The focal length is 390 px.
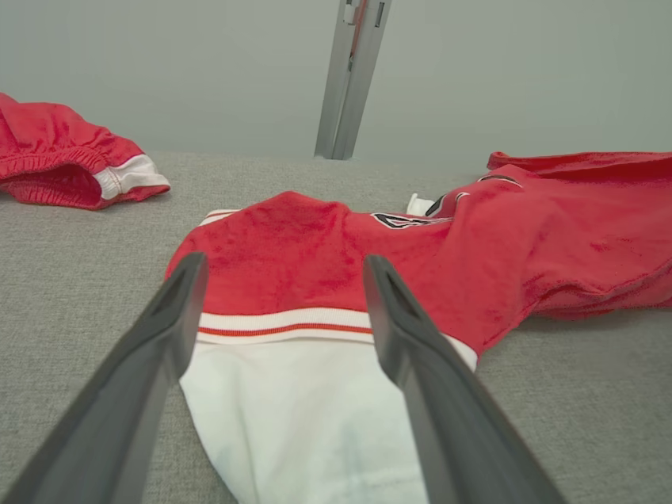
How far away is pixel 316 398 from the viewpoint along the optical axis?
167mm

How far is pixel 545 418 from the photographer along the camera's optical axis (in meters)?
0.21

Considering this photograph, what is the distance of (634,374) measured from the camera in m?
0.25

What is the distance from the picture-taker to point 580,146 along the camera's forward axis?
33.14 inches

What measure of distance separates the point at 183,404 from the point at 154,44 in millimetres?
584

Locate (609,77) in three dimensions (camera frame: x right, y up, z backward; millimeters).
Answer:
(496, 319, -761)

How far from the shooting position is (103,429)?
0.187ft

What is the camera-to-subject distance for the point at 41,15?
48.5 cm

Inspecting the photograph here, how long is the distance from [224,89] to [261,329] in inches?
21.39

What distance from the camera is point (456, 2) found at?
2.036 ft

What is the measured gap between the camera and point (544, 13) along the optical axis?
66.1cm

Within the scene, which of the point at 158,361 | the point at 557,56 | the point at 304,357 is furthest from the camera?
the point at 557,56

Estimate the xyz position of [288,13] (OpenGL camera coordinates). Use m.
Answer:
(-0.070, 0.364, -0.571)

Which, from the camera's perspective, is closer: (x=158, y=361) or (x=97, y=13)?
(x=158, y=361)

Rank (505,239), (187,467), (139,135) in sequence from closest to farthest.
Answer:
(187,467) → (505,239) → (139,135)

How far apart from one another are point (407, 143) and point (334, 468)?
68.9 cm

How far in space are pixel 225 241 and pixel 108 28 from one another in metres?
0.53

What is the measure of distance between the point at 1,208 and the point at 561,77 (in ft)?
2.82

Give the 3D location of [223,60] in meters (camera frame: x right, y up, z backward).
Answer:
(-0.178, 0.308, -0.589)

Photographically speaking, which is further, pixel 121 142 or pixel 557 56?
pixel 557 56

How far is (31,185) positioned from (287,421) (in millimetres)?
252

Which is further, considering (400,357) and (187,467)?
(187,467)

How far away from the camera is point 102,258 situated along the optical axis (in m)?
0.22
